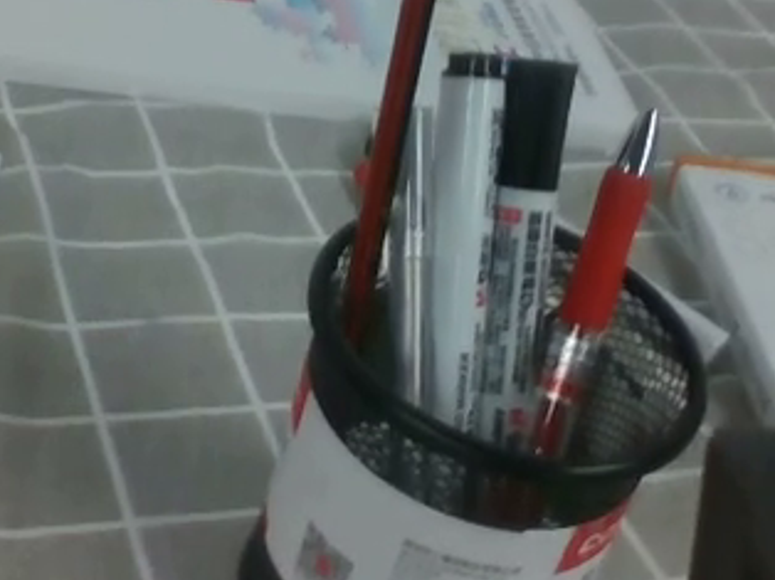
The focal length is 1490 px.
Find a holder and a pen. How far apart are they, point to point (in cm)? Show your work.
Holder: pixel (418, 563), depth ≈ 32.0 cm
Pen: pixel (539, 95), depth ≈ 31.1 cm
Gap across the image ≈ 10.3 cm
Depth gap = 32.0 - 31.1 = 0.9 cm
Straight-line distance = √(gap across the image² + depth gap²) = √(10.3² + 0.9²) = 10.3 cm
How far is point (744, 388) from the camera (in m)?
0.487
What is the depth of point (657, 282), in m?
0.527
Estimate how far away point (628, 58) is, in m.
0.656
